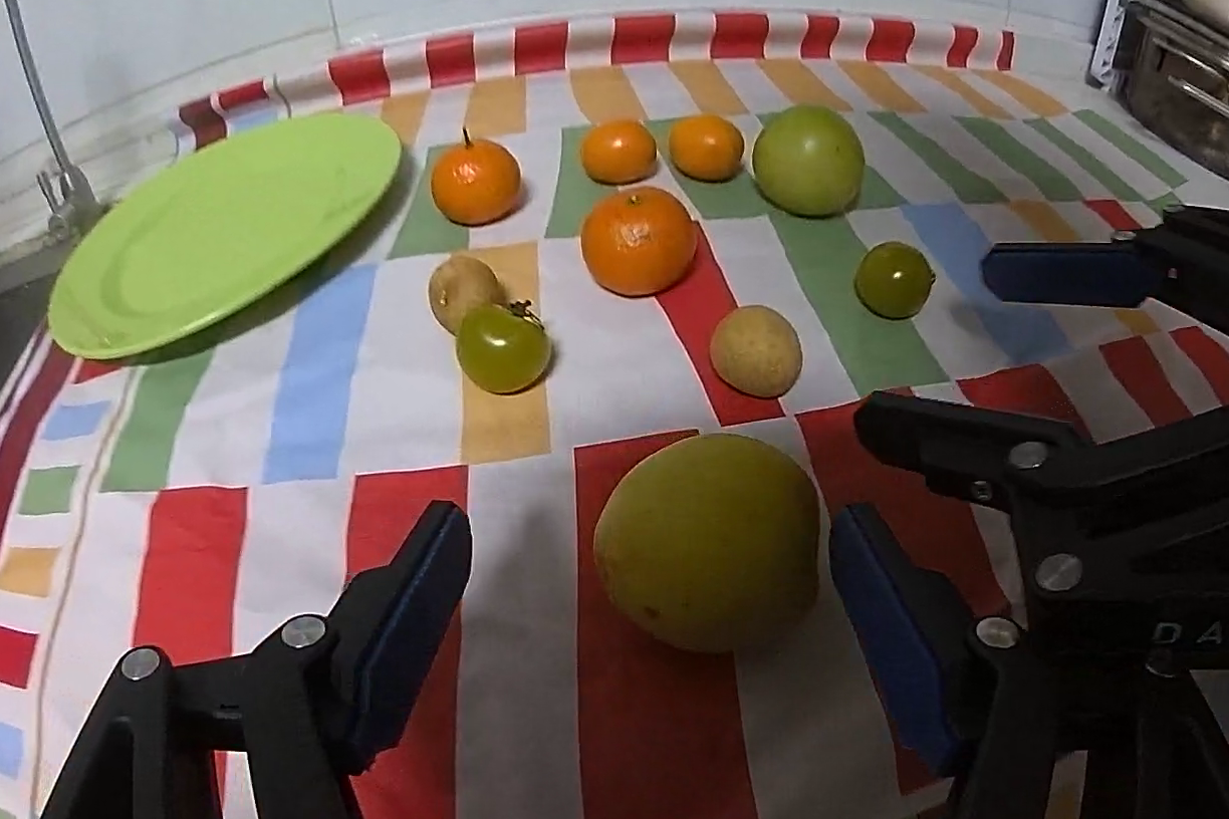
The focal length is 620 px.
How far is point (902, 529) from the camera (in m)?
0.156
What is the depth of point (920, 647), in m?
0.073
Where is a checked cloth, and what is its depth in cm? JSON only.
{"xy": [305, 370], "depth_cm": 20.1}
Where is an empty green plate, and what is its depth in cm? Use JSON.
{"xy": [224, 234], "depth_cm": 26.7}
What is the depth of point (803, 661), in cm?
13.1
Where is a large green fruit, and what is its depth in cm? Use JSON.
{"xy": [808, 161], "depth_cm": 24.4}
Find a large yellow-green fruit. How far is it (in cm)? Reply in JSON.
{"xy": [708, 541], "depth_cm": 11.1}
